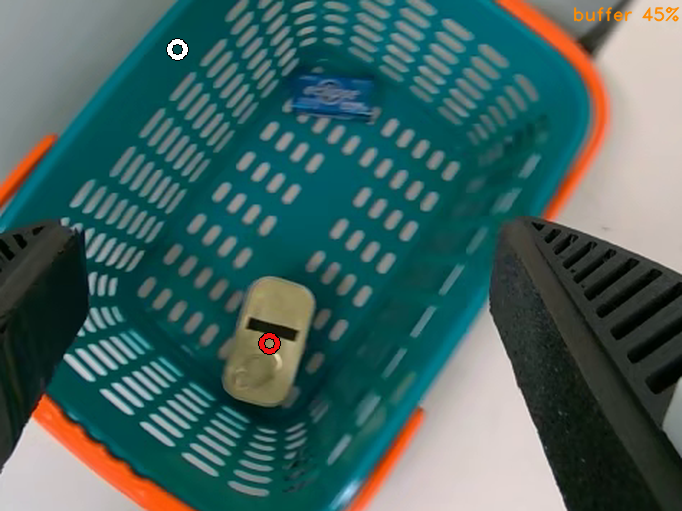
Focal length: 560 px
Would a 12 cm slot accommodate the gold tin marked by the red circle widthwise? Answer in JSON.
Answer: {"estimate": true}
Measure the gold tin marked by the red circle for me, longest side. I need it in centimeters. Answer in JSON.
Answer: {"estimate_cm": 10.0}
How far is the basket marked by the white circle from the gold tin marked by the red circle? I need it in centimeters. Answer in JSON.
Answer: {"estimate_cm": 24.0}
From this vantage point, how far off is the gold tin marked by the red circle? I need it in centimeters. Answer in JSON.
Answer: {"estimate_cm": 45.6}
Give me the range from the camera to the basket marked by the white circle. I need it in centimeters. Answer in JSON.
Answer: {"estimate_cm": 36.9}
